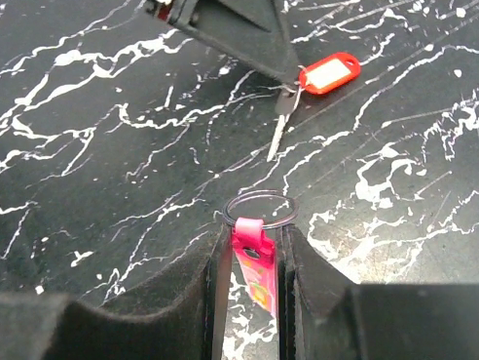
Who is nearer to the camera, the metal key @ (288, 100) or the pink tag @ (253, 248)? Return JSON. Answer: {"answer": "pink tag"}
